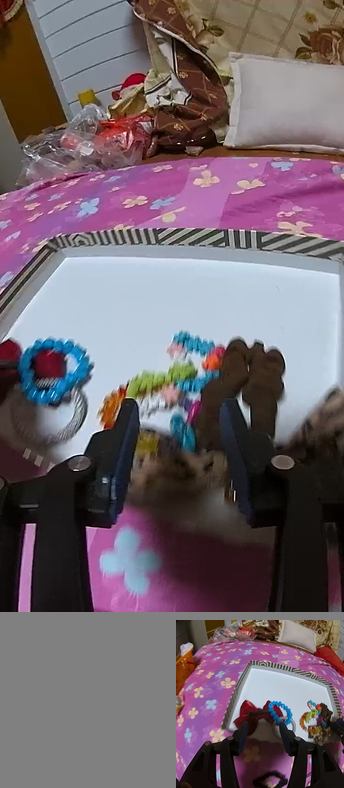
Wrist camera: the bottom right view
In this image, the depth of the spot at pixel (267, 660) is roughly 31.4cm.
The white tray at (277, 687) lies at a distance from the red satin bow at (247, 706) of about 11.1cm.
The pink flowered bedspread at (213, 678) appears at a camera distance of 25.1cm.
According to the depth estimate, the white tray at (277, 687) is 23.3cm from the camera.
